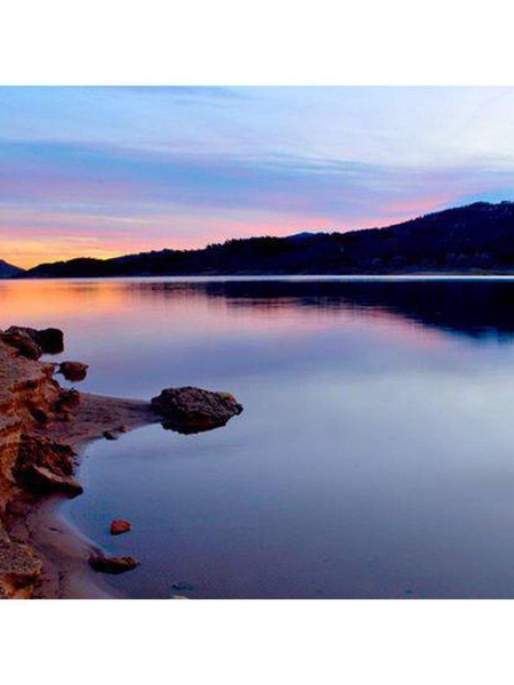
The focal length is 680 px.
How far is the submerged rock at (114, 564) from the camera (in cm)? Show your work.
Opposite edges: (88, 563), (139, 566)
Actual span ≈ 38.0 cm
Span in the image = √((139 - 88)² + (566 - 563)²) = 51 px
Depth = focal length × actual span / span in the image = 680 × 38.0 / 51 = 506.7 cm
